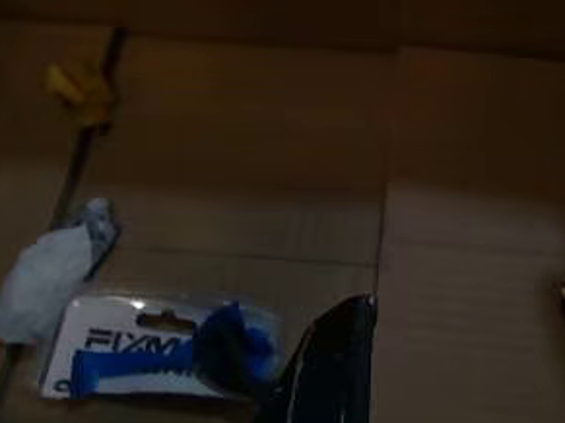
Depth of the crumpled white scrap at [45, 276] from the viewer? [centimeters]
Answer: 38.0 centimeters
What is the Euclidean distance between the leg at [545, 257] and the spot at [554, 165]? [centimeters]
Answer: I can't tell, because I don't see any leg.
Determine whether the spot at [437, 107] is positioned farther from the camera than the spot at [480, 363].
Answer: yes
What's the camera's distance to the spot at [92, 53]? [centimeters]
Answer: 44.9 centimeters
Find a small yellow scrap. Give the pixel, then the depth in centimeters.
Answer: [82, 90], 42.4 centimeters
